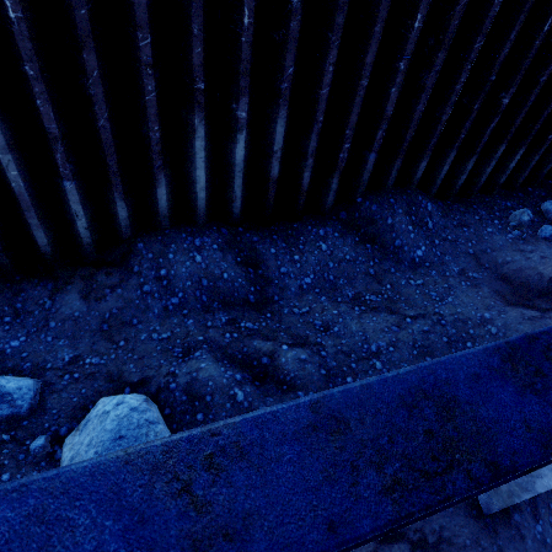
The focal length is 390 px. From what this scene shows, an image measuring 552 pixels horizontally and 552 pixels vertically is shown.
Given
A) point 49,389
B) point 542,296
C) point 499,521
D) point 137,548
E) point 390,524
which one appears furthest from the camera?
point 542,296

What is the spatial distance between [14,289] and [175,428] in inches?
110

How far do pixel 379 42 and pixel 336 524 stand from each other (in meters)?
5.14

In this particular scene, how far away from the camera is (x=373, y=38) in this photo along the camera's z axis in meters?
4.67

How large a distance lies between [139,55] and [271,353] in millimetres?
3399

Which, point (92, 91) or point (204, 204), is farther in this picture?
point (204, 204)

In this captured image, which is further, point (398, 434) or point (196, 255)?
point (196, 255)

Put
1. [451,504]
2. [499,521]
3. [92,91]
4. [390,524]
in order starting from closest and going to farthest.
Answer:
[390,524], [451,504], [92,91], [499,521]

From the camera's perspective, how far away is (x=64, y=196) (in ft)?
15.2

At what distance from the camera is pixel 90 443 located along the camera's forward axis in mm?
3301

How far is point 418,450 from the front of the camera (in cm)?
90

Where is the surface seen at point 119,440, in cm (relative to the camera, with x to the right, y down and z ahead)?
(-134, 142, 321)

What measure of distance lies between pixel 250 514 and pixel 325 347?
14.5ft

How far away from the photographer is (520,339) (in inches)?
46.6

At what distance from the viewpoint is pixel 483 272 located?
6523mm

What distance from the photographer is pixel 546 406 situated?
3.37 feet

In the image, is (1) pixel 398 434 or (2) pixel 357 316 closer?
(1) pixel 398 434

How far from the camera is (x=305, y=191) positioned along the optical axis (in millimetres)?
5856

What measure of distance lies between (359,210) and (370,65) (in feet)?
6.62

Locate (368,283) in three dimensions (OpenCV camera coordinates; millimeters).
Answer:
(1377, 144, 5943)

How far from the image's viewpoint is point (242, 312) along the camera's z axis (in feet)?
17.4

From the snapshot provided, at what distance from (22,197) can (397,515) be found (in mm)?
4947

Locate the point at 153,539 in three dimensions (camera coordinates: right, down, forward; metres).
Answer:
(-0.24, 0.51, 0.70)
